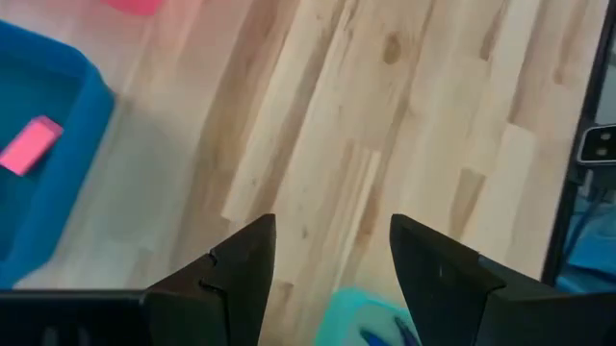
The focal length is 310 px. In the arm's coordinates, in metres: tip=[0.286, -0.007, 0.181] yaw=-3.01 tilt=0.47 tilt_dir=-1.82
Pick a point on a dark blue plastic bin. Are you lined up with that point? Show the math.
Dark blue plastic bin: pixel (52, 86)
Where the gripper would land: (284, 211)
Offset right in the picture ≈ -0.205 m
Offset up in the picture ≈ 0.112 m
Picture right, in the arm's axes = (cos(yaw), sin(yaw)) = (cos(-3.01), sin(-3.01)) = (-0.991, -0.131)
Picture up, in the arm's axes = (-sin(yaw), cos(yaw)) = (0.131, -0.991)
Move = offset right · picture right + offset up · picture up = -0.205 · (-0.991, -0.131) + 0.112 · (0.131, -0.991) = (0.218, -0.084) m
New position = tip + move = (0.286, -0.007) + (0.218, -0.084) = (0.504, -0.091) m
Length of the move = √(0.218² + (-0.084)²) = 0.234 m
Lined up (within 0.02 m)? 0.234 ≥ 0.02, so no
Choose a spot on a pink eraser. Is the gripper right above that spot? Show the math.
Pink eraser: pixel (35, 139)
Where the gripper would land: (284, 211)
Offset right in the picture ≈ -0.211 m
Offset up in the picture ≈ 0.062 m
Picture right, in the arm's axes = (cos(yaw), sin(yaw)) = (cos(-3.01), sin(-3.01)) = (-0.991, -0.131)
Picture up, in the arm's axes = (-sin(yaw), cos(yaw)) = (0.131, -0.991)
Move = offset right · picture right + offset up · picture up = -0.211 · (-0.991, -0.131) + 0.062 · (0.131, -0.991) = (0.217, -0.034) m
New position = tip + move = (0.286, -0.007) + (0.217, -0.034) = (0.503, -0.041) m
Length of the move = √(0.217² + (-0.034)²) = 0.220 m
Lined up (within 0.02 m)? 0.220 ≥ 0.02, so no
